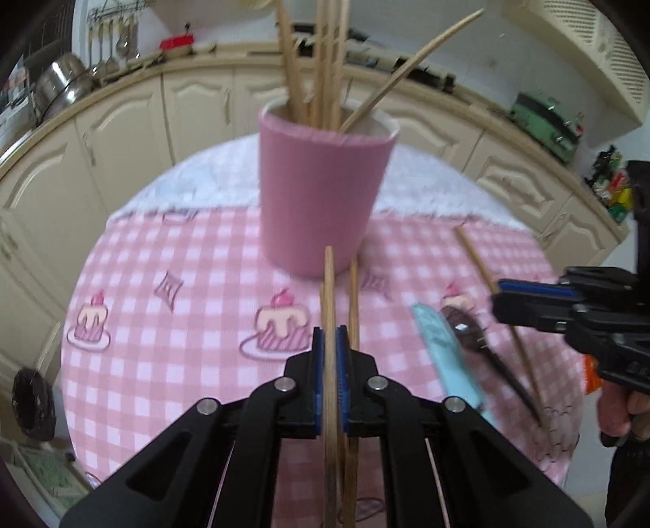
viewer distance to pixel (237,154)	279 mm
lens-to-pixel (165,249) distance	179 mm
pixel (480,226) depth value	272 mm
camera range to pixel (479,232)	262 mm
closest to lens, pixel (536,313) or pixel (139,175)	pixel (536,313)
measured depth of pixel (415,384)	148 mm
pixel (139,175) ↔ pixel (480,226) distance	1215 mm
